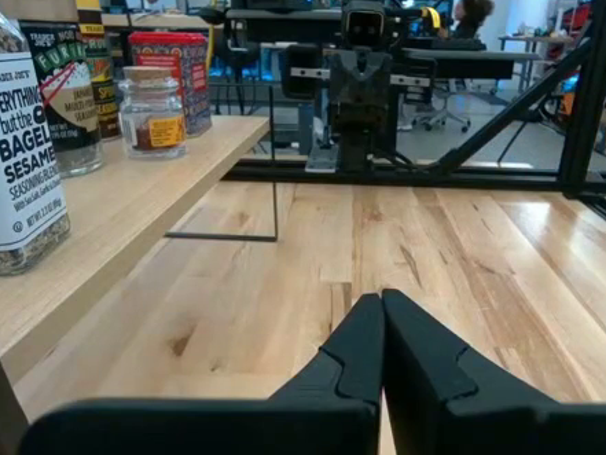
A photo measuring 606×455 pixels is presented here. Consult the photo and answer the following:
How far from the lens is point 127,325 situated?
0.418 m

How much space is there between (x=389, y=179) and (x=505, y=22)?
5.132 metres

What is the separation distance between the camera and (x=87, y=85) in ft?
0.940

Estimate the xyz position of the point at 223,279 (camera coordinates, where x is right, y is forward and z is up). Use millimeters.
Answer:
(-85, 494, -57)

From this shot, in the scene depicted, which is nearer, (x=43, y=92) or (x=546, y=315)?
(x=43, y=92)

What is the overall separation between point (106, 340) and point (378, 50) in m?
0.430

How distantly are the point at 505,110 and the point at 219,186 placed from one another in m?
0.517

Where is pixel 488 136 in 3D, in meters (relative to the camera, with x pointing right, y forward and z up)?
(0.331, 0.767, 0.162)

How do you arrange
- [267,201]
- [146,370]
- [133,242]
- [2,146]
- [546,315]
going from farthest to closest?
[267,201]
[546,315]
[146,370]
[133,242]
[2,146]

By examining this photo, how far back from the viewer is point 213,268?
517mm

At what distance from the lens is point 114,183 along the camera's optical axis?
0.278m

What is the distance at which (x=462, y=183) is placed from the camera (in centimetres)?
79.1

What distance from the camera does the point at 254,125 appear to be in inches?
18.49

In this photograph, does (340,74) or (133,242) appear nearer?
(133,242)

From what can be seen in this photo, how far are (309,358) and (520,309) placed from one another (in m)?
0.220

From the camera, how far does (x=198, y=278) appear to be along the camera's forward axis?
49.8cm

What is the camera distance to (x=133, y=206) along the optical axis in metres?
0.245

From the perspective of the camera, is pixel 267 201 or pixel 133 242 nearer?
pixel 133 242

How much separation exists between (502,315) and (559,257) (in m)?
0.178

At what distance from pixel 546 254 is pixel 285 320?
1.137ft

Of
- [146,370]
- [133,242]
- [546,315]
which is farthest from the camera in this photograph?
[546,315]

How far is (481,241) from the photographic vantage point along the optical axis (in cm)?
57.5

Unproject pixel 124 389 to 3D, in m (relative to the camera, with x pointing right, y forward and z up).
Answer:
(-0.132, 0.341, -0.120)
